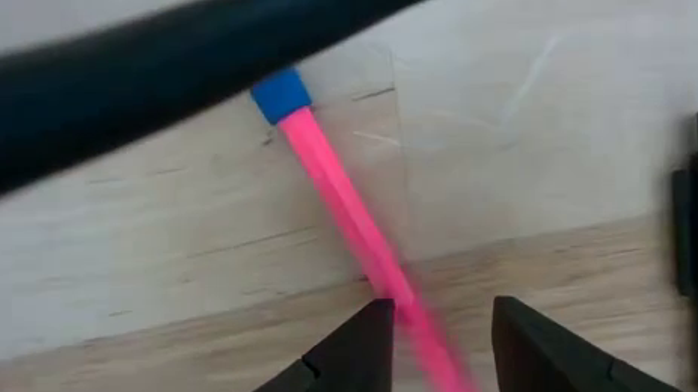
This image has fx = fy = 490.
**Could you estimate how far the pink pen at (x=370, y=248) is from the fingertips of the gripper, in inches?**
0.9

